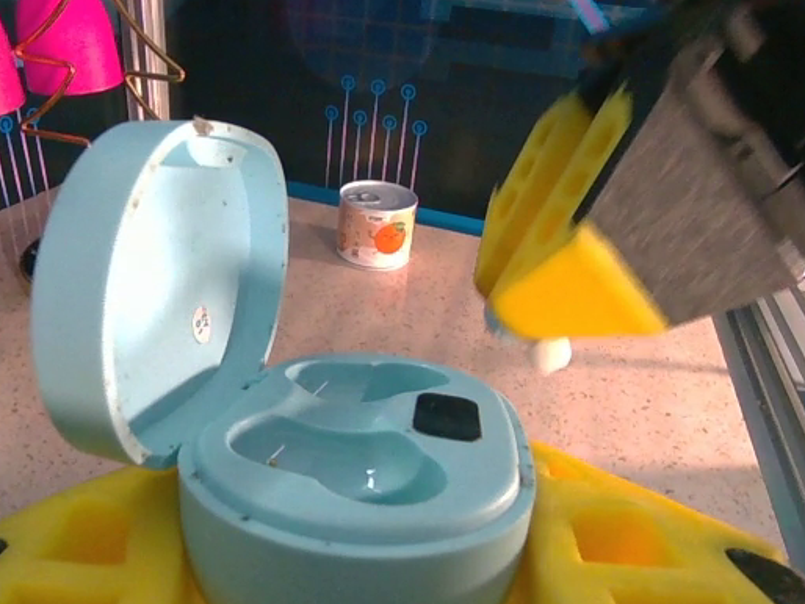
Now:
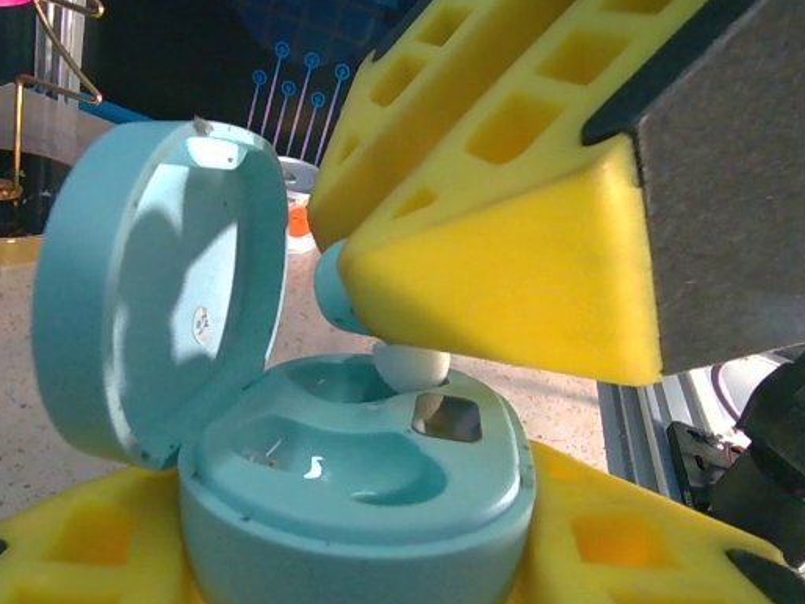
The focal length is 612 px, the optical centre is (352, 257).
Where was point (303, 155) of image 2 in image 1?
[383, 177]
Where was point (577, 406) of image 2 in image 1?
[705, 379]
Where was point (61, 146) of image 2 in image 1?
hidden
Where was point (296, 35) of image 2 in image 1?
[359, 66]
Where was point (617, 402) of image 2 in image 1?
[751, 370]
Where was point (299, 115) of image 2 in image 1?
[374, 140]
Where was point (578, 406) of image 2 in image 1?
[706, 379]
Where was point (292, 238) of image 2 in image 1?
[382, 254]
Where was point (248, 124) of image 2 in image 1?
[327, 157]
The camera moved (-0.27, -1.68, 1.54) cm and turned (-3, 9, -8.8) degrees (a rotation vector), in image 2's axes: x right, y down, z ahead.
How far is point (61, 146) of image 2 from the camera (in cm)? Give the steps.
In image 1: hidden, so can't triangulate
Estimated depth: about 61.4 cm
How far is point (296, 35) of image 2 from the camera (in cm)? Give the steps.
In image 1: (359, 66)
Lens distortion: small
Corrected for the turn = (359, 66) rotated by (3, -9, 8.8) degrees = (294, 25)
Disparity in y = 25 - 35 = -10 px
Pixels from centre = 25 - 257 = -232 px
Depth = (focal length * move down - pixels from centre * move ahead) / disparity = (612 * (-1.68) - (-232) * 1.54) / (-10) = (-1028.16 - (-357.28)) / (-10) = -670.88 / (-10) = 67.1 cm
